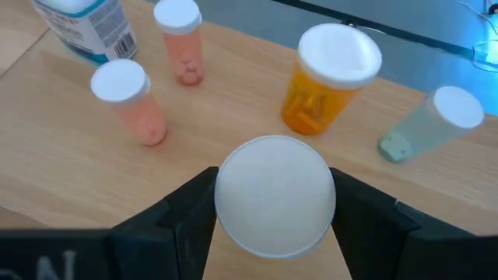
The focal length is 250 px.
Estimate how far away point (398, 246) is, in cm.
6.1
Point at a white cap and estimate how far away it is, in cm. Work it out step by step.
Position in the image: (275, 189)
Opposite edges: (275, 136), (275, 257)
Span in the image = 257 − 136 = 121 px
Physical span ≈ 4.3 cm
Depth = focal length × physical span / span in the image = 250 × 4.3 / 121 = 8.9 cm
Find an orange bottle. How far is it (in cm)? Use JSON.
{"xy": [339, 59], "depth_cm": 13.4}
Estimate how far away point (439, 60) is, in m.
1.420
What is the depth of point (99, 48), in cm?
17.7
